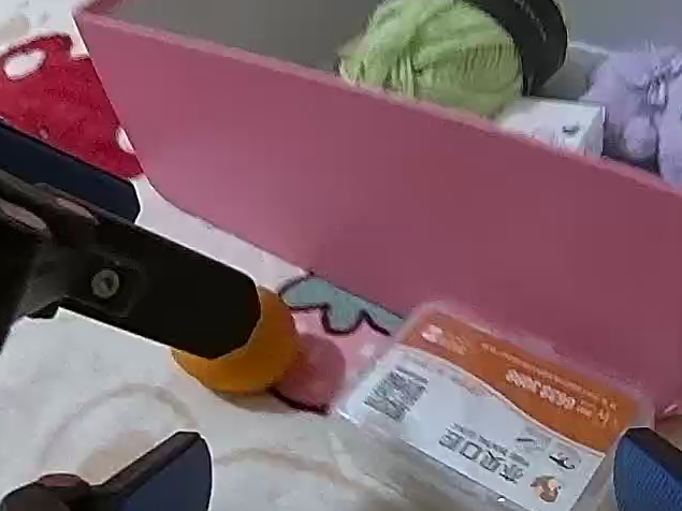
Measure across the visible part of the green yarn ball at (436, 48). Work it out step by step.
Actual span ≈ 7.1 cm
Edges: (365, 30), (522, 70)
Apparent span = √((522 - 365)² + (70 - 30)²) = 162 px
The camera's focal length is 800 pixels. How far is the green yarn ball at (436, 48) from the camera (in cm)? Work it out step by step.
Distance from the camera = focal length × actual span / apparent span = 800 × 7.1 / 162 = 35.1 cm
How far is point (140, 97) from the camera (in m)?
0.327
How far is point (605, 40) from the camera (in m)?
0.410
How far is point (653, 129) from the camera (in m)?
0.328
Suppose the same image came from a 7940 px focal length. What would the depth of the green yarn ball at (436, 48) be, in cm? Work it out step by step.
Distance from the camera = focal length × actual span / apparent span = 7940 × 7.1 / 162 = 348.0 cm
